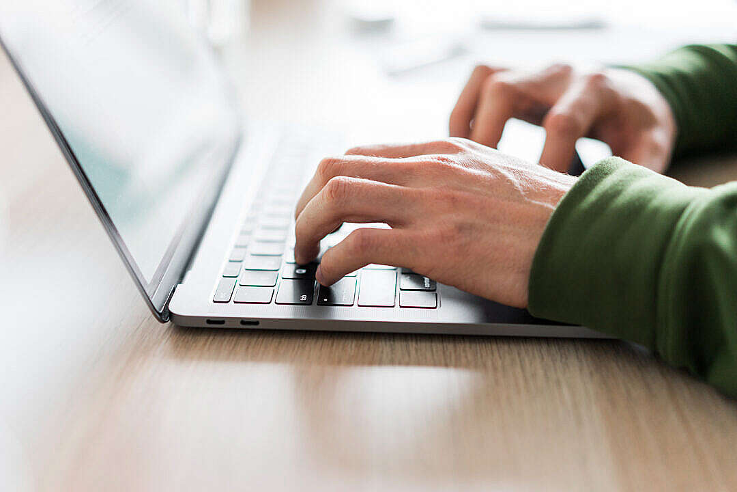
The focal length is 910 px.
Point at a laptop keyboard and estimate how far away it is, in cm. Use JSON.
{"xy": [289, 279], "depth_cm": 44.4}
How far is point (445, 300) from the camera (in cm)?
42.7
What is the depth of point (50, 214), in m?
0.52
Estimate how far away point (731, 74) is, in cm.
58.2
